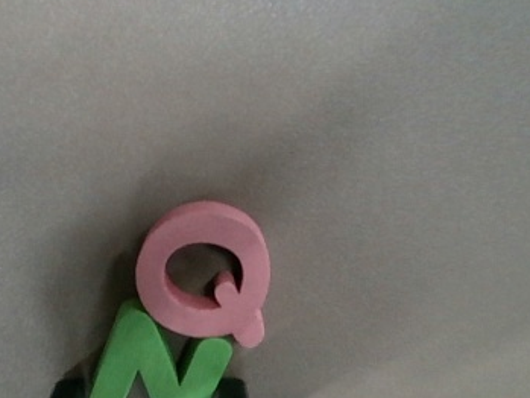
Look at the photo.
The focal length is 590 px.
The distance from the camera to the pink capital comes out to 5.5 inches.
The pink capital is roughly 1.3 inches across.
